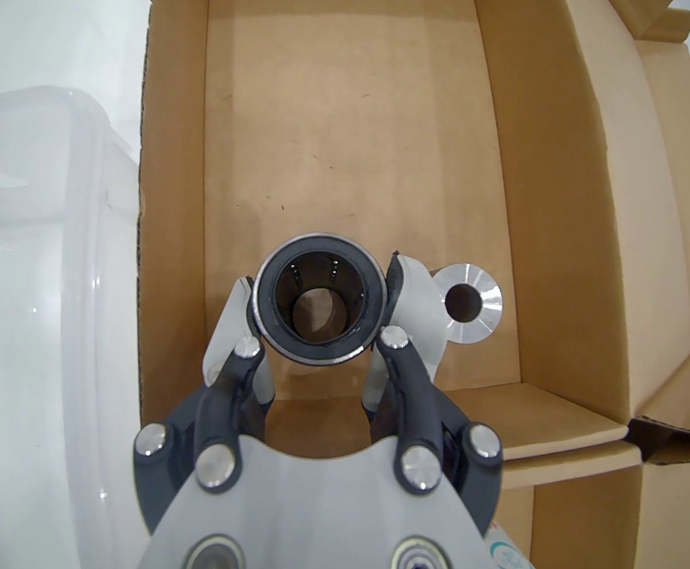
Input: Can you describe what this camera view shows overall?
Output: A grey and black two-fingered gripper is over an open cardboard box, with a dark hollow cylinder between its fingers. A shiny round metal part with a hole in the middle lies in the box to the right. A translucent plastic container stands to the left of the box.
Input: Could you estimate how far pixel (600,93) is from the camera (mm)? Leave out the unit.
Output: 127
Input: How far does the black cylindrical bearing sleeve @ (320,299) lie from the point of view of this shot (mm)? Leave out the unit.
Output: 173
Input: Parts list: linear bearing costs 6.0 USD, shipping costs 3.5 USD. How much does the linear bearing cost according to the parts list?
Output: 6.0 USD
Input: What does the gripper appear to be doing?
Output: It appears to be picking up or placing a hollow cylindrical part at the cardboard box.
Input: Which one is more distant from the lens: pixel (409,58) or pixel (560,246)?
Output: pixel (409,58)
Input: How far off is pixel (117,503) from whoever took this picture (mm)? Leave out the unit.
Output: 76
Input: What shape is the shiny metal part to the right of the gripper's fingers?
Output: It is round, with a circular hole in its center.
